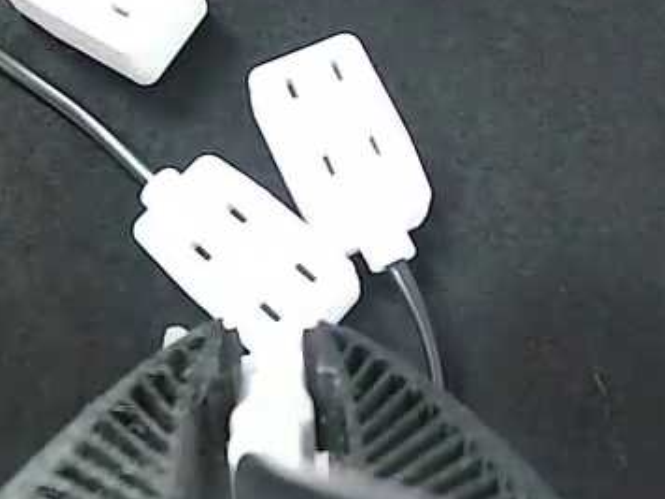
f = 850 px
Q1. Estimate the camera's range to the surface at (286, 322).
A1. Somewhere near 18.6 cm.

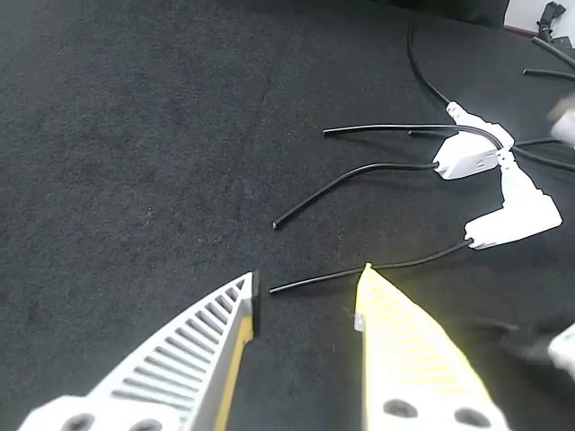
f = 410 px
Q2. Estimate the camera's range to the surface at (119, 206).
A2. Somewhere near 25.3 cm.

